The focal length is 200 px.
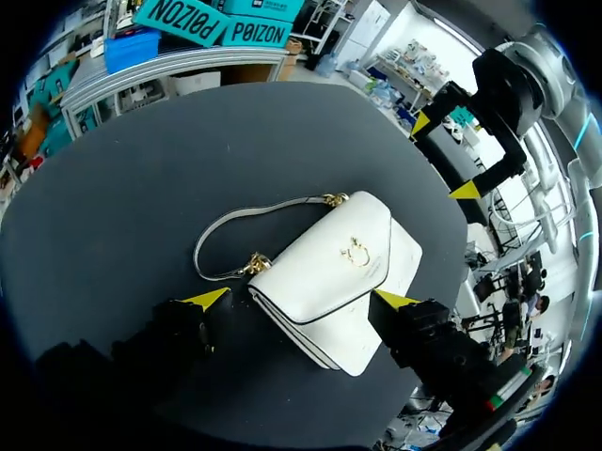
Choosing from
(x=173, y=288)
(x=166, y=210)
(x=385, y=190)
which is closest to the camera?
(x=173, y=288)

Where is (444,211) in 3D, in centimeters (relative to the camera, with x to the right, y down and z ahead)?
(42.2, -3.6, 47.3)

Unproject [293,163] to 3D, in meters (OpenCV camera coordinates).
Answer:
(-0.011, -0.099, 0.314)

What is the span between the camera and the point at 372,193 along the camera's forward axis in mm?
359

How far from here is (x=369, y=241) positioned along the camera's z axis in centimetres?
22.5

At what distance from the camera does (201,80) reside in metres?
0.834

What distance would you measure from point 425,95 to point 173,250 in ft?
16.227

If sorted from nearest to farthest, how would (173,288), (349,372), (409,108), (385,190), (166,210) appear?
(349,372)
(173,288)
(166,210)
(385,190)
(409,108)

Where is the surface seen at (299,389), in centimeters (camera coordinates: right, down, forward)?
(-0.1, 18.6, 16.7)

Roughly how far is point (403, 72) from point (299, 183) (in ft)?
16.279

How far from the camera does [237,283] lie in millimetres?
200

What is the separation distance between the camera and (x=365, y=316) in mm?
178

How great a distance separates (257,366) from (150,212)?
21.3 centimetres

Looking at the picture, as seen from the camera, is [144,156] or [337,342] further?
[144,156]

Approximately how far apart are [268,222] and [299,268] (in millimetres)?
86

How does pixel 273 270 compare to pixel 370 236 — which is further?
pixel 370 236

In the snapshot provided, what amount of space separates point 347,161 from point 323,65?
361.4 centimetres

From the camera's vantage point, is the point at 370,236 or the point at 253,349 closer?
the point at 253,349

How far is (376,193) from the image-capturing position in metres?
0.364

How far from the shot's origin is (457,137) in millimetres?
1340

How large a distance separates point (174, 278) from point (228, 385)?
127 millimetres

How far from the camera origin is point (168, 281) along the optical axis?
0.557 ft

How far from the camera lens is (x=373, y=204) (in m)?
0.262
